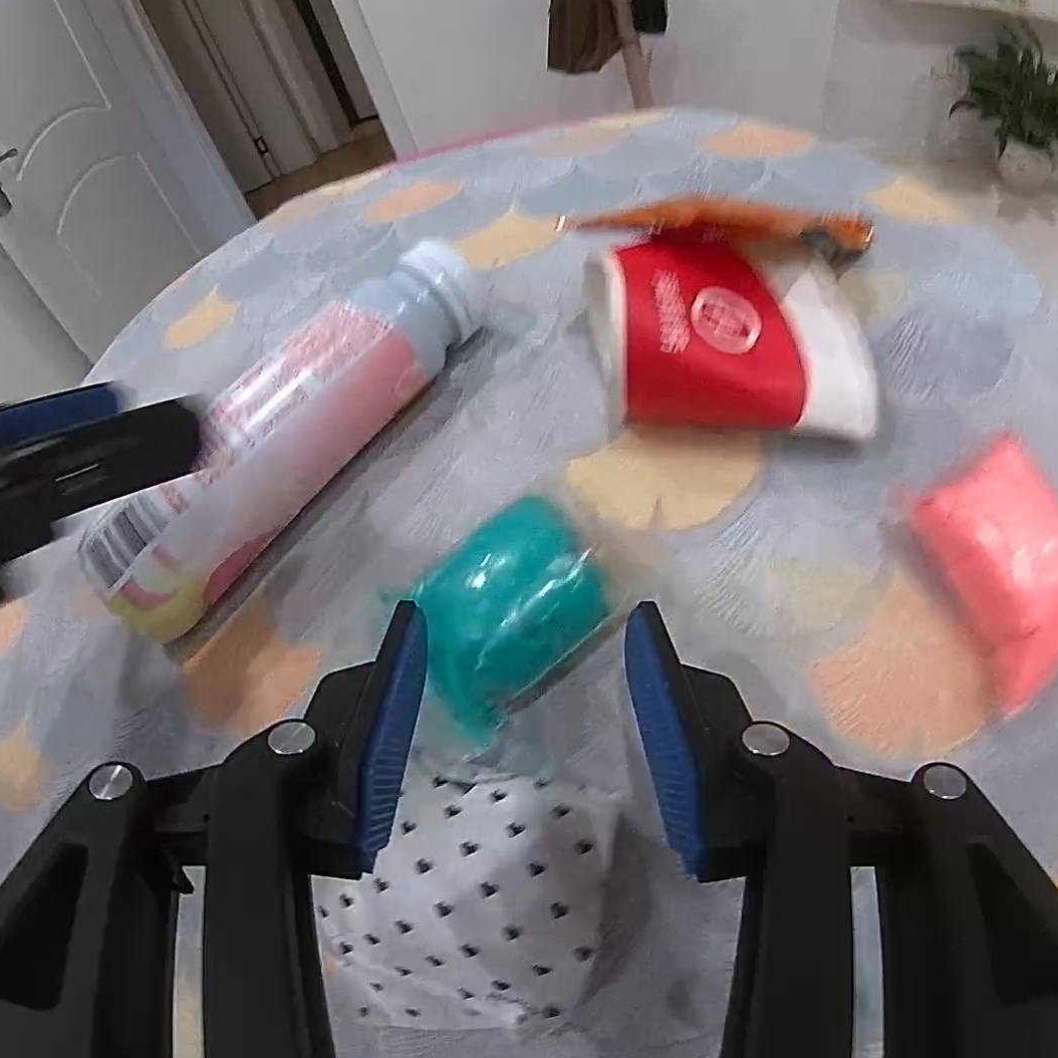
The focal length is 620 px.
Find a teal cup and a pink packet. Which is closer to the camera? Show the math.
Teal cup: pixel (518, 613), depth ≈ 13.5 cm
Pink packet: pixel (1013, 564), depth ≈ 10.7 cm
Comparison: 10.7 < 13.5
Answer: pink packet
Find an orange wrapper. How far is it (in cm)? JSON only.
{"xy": [733, 219], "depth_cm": 16.8}
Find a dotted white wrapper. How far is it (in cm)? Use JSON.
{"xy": [472, 896], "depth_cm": 10.4}
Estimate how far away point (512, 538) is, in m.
0.14
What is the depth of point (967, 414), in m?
0.15
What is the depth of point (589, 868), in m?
0.10
